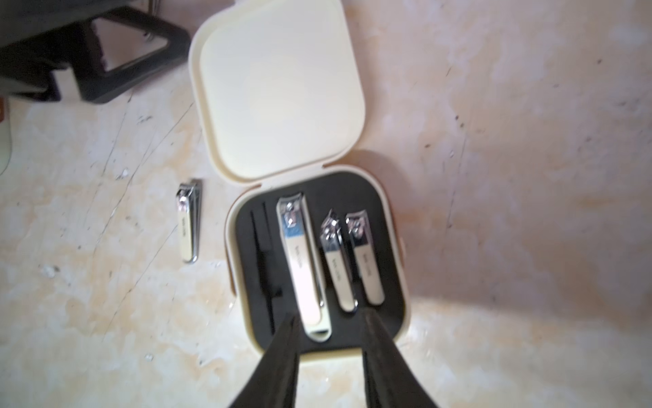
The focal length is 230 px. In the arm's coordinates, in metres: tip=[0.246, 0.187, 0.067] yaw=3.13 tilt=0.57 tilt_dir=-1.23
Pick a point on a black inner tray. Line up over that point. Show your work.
Black inner tray: at (342, 191)
Going straight down, the gripper lands at: (344, 293)
Gap right in the image ~ -0.001 m
Gap up in the image ~ 0.059 m
Image right, in the arm's axes = (cos(yaw), sin(yaw)) = (cos(3.13), sin(3.13)) = (-1.000, 0.012)
Image up, in the arm's axes = (-sin(yaw), cos(yaw)) = (-0.012, -1.000)
Move = gap right * image right + gap up * image up = -0.001 * (-1.000, 0.012) + 0.059 * (-0.012, -1.000) = (0.000, -0.059) m
New position = tip + move = (0.246, 0.187) + (0.000, -0.059) = (0.246, 0.128) m
Distance to move = sqrt(0.000**2 + (-0.059)**2) = 0.059 m
Already lined up (within 0.02 m)? 0.059 >= 0.02, so no
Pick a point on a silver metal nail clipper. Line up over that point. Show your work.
Silver metal nail clipper: at (356, 218)
Going straight down, the gripper lands at: (344, 293)
Gap right in the image ~ 0.008 m
Gap up in the image ~ 0.043 m
Image right, in the arm's axes = (cos(yaw), sin(yaw)) = (cos(3.13), sin(3.13)) = (-1.000, 0.012)
Image up, in the arm's axes = (-sin(yaw), cos(yaw)) = (-0.012, -1.000)
Move = gap right * image right + gap up * image up = 0.008 * (-1.000, 0.012) + 0.043 * (-0.012, -1.000) = (-0.009, -0.043) m
New position = tip + move = (0.246, 0.187) + (-0.009, -0.043) = (0.237, 0.144) m
Distance to move = sqrt((-0.009)**2 + (-0.043)**2) = 0.044 m
Already lined up (within 0.02 m)? 0.044 >= 0.02, so no
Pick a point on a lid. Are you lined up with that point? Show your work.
Lid: at (277, 88)
Going straight down, the gripper lands at: (344, 293)
Gap right in the image ~ -0.044 m
Gap up in the image ~ 0.124 m
Image right, in the arm's axes = (cos(yaw), sin(yaw)) = (cos(3.13), sin(3.13)) = (-1.000, 0.012)
Image up, in the arm's axes = (-sin(yaw), cos(yaw)) = (-0.012, -1.000)
Move = gap right * image right + gap up * image up = -0.044 * (-1.000, 0.012) + 0.124 * (-0.012, -1.000) = (0.043, -0.125) m
New position = tip + move = (0.246, 0.187) + (0.043, -0.125) = (0.289, 0.062) m
Distance to move = sqrt(0.043**2 + (-0.125)**2) = 0.132 m
Lined up (within 0.02 m)? 0.132 >= 0.02, so no
